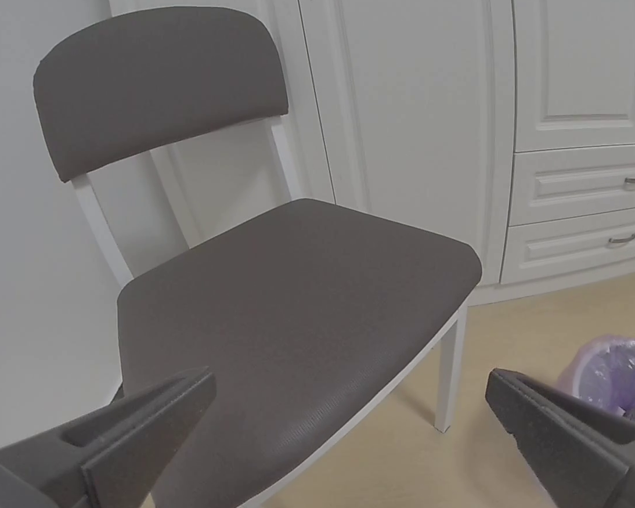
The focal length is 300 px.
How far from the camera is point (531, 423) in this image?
0.062 metres

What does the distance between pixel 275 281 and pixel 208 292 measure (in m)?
0.084

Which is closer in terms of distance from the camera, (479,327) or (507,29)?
(507,29)

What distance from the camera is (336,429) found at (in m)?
0.210

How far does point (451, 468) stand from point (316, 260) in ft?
1.580

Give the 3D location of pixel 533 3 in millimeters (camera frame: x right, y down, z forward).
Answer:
(397, -465, 361)

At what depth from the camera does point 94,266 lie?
67.7 centimetres

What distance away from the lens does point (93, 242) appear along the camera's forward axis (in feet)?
2.229

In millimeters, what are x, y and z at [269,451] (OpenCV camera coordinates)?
(-35, 136, 188)

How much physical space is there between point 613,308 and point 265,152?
3.318 ft

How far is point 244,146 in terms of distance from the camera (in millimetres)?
585

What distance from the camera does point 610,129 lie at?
0.460 m

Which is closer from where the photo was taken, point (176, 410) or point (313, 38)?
point (176, 410)

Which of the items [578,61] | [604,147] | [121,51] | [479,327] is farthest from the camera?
[479,327]

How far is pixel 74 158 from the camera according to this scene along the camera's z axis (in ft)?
1.080

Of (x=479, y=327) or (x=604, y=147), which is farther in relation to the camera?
(x=479, y=327)

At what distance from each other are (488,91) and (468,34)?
0.117 meters

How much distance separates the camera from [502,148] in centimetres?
53.2

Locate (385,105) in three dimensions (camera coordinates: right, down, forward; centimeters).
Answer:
(12.7, -28.1, 51.8)

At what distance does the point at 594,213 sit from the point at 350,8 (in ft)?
2.481

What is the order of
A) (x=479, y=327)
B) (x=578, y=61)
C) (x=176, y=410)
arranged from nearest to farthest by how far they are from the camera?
(x=176, y=410), (x=578, y=61), (x=479, y=327)

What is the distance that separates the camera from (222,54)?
40.3 cm

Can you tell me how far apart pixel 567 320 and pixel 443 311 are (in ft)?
2.240
